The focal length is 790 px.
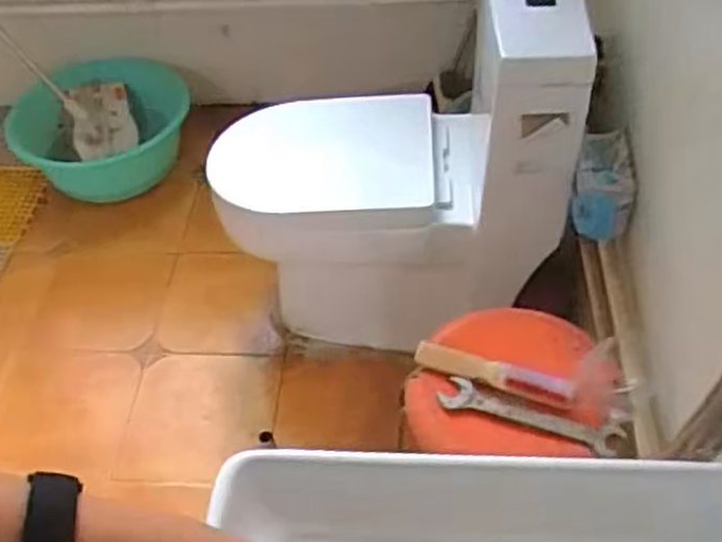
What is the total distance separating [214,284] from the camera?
1685 mm

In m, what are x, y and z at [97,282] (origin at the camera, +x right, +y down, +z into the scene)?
(-0.607, 0.026, 1.797)

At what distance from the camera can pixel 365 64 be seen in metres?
2.113

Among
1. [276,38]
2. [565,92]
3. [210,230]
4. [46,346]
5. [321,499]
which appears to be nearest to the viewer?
[321,499]

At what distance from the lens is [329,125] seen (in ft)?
4.713

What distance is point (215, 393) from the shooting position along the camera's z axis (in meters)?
1.590

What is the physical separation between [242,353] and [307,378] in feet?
0.471

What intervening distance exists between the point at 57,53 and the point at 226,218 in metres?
0.931

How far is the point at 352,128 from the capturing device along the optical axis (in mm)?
1437

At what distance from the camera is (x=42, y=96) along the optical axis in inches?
78.65

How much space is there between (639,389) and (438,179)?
521mm

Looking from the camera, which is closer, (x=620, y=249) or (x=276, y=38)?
(x=620, y=249)

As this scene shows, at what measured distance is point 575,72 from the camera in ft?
3.552

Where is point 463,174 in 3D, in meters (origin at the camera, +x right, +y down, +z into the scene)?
(0.179, -0.170, 1.381)

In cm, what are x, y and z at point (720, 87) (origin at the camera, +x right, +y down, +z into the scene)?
(51.0, -26.1, 113.0)

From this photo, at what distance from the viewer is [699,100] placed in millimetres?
1153

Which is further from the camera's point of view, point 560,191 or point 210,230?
point 210,230

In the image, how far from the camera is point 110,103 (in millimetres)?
1988

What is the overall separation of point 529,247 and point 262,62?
1112 mm

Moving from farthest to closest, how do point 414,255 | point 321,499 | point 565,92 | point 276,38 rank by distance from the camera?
point 276,38, point 414,255, point 565,92, point 321,499

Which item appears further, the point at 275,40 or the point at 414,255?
the point at 275,40

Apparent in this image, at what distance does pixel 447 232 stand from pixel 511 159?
0.192 metres

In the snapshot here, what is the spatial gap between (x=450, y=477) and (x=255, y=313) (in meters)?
1.065
